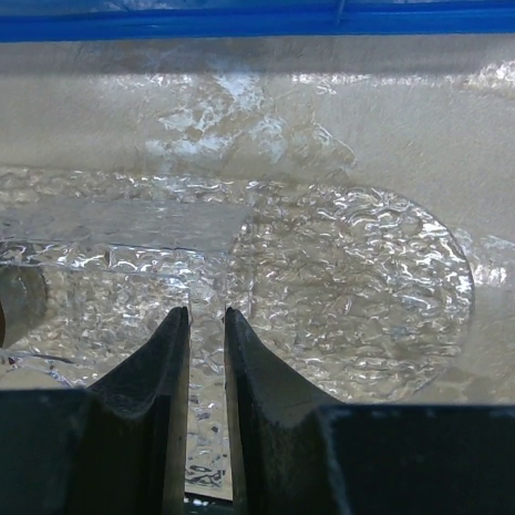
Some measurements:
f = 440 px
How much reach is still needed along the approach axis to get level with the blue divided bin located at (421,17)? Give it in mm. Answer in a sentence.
Projected onto the approach axis, the distance from the fingertips to the blue divided bin comes to 94 mm.
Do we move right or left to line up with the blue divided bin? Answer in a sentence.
From the hand's current position, the blue divided bin is to the right.
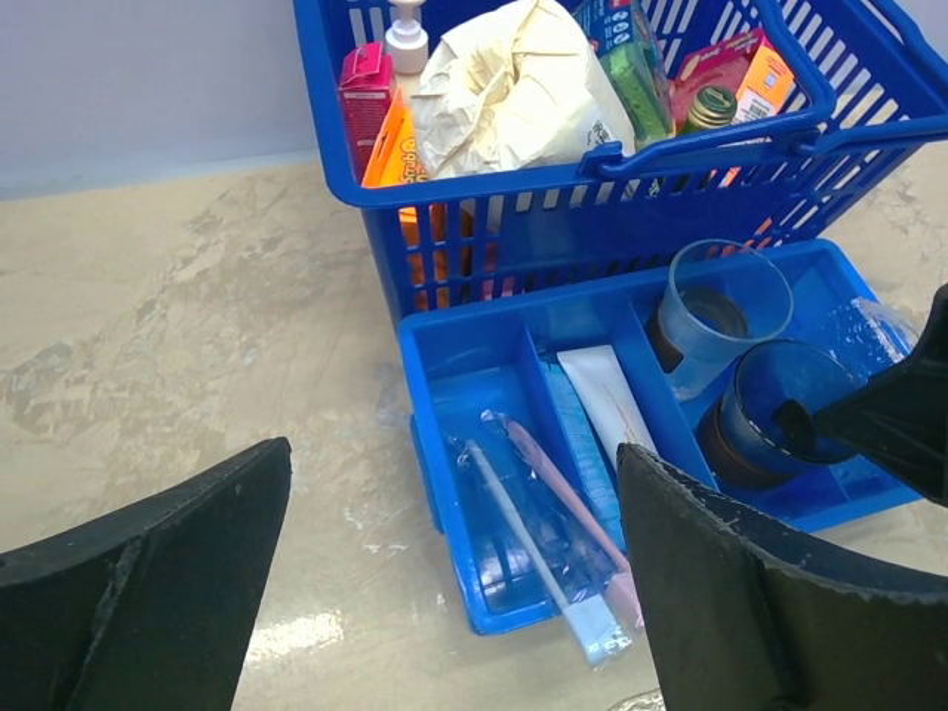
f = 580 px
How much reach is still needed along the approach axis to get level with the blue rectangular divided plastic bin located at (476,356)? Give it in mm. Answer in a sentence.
Projected onto the approach axis, the distance from the fingertips to the blue rectangular divided plastic bin located at (476,356) comes to 208 mm.
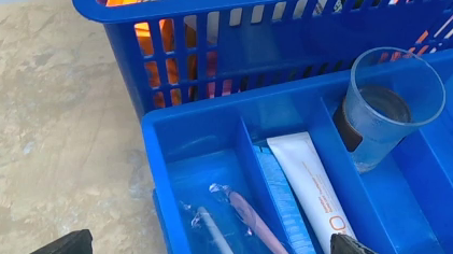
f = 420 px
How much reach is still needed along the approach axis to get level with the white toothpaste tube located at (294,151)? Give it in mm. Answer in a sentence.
Projected onto the approach axis, the distance from the fingertips to the white toothpaste tube comes to 221 mm.
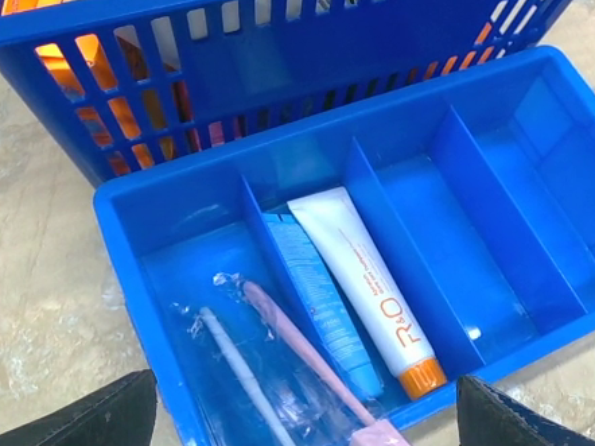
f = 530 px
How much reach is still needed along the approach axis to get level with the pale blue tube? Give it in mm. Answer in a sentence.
Projected onto the approach axis, the distance from the fingertips to the pale blue tube comes to 169 mm.
